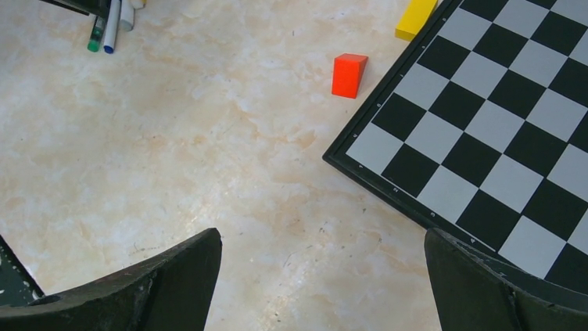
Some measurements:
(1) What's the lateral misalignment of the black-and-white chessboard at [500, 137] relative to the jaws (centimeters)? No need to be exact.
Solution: 14 centimeters right.
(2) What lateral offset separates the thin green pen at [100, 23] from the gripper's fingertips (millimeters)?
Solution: 267 millimeters left.
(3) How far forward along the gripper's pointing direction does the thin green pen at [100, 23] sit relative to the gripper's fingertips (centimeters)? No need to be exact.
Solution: 32 centimeters.
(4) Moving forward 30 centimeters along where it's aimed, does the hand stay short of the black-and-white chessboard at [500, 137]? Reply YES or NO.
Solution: NO.
